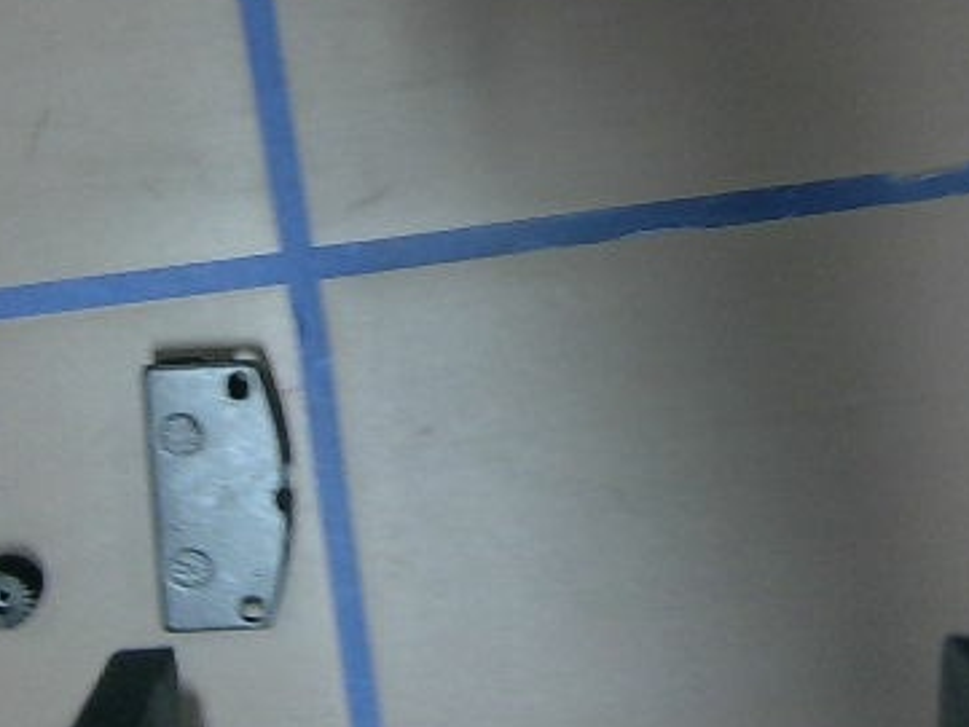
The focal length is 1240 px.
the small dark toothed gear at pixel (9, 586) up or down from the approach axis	down
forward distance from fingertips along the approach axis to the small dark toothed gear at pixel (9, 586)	23 cm
